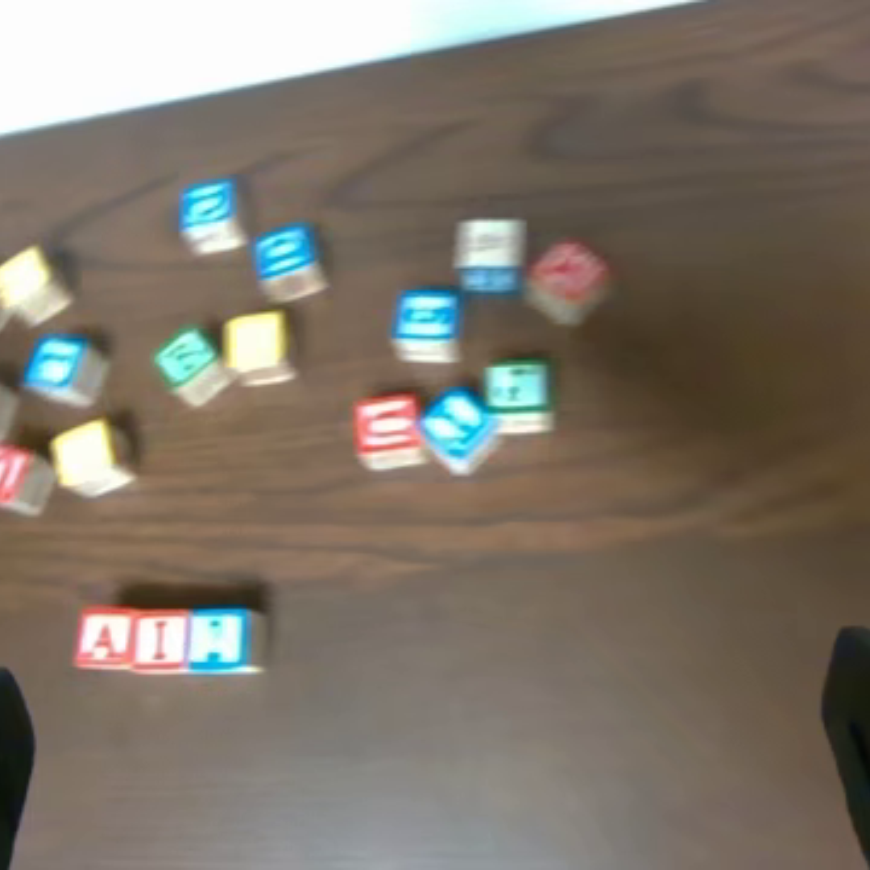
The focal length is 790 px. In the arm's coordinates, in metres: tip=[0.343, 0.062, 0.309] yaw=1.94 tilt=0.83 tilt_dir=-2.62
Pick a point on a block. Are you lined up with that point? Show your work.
Block: pixel (291, 269)
Going straight down, the gripper lands at: (506, 742)
Error right in the image ≈ -0.114 m
Error up in the image ≈ 0.255 m
Image right, in the arm's axes = (cos(yaw), sin(yaw)) = (cos(1.94), sin(1.94)) = (-0.361, 0.933)
Image up, in the arm's axes = (-sin(yaw), cos(yaw)) = (-0.933, -0.361)
Move = error right * image right + error up * image up = -0.114 * (-0.361, 0.933) + 0.255 * (-0.933, -0.361) = (-0.197, -0.198) m
Target = tip + move = (0.343, 0.062) + (-0.197, -0.198) = (0.146, -0.136) m
Distance to move = sqrt((-0.197)^2 + (-0.198)^2) = 0.279 m
Lined up (within 0.02 m)? 0.279 >= 0.02, so no
